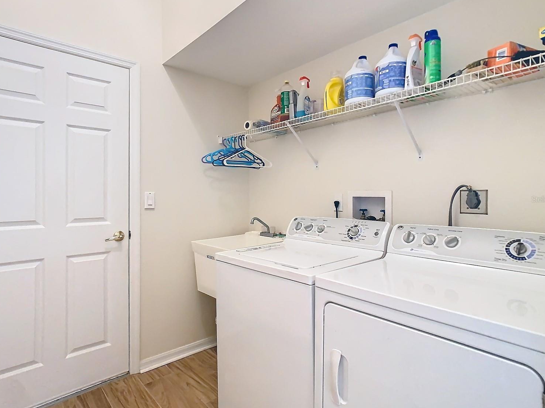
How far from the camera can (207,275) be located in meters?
2.11

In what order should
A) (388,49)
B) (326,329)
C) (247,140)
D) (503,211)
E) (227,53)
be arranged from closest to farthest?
(326,329)
(503,211)
(388,49)
(227,53)
(247,140)

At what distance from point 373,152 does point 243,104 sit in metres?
1.33

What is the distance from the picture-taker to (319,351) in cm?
107

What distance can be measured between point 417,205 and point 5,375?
2.30 m

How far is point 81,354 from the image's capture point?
72.6 inches

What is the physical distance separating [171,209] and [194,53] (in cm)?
105

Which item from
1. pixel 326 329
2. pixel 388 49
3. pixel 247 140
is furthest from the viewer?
pixel 247 140

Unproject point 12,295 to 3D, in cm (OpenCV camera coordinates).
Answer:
(-137, 48, 162)

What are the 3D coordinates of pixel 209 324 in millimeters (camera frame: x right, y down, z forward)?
(-491, 935, 2405)

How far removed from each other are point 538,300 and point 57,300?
217 centimetres

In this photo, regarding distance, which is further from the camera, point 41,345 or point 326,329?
point 41,345

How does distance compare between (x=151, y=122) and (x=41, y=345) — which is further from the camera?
(x=151, y=122)

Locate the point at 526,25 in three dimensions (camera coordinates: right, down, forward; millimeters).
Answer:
(1018, -718, 1227)

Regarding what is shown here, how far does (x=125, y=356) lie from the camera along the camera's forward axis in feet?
6.58

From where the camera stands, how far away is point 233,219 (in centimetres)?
253

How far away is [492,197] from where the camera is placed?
4.35 feet

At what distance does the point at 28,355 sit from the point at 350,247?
1819mm

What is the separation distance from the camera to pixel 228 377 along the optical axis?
4.90 ft

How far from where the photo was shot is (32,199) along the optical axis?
1658 mm

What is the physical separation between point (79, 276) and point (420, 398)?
1.83 m

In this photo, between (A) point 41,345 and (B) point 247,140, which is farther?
(B) point 247,140

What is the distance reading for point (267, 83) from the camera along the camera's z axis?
7.99ft
